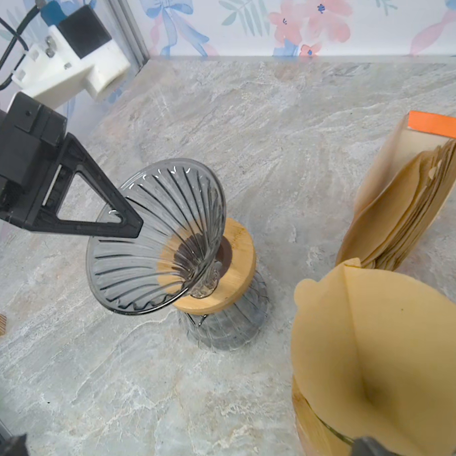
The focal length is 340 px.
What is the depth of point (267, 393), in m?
0.355
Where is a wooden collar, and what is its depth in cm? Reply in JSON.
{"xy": [237, 264], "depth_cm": 31.6}
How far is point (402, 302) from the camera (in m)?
0.198
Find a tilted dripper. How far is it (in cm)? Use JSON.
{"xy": [147, 273], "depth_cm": 27.2}
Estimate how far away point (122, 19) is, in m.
0.791
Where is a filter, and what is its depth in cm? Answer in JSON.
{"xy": [387, 347], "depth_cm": 21.5}
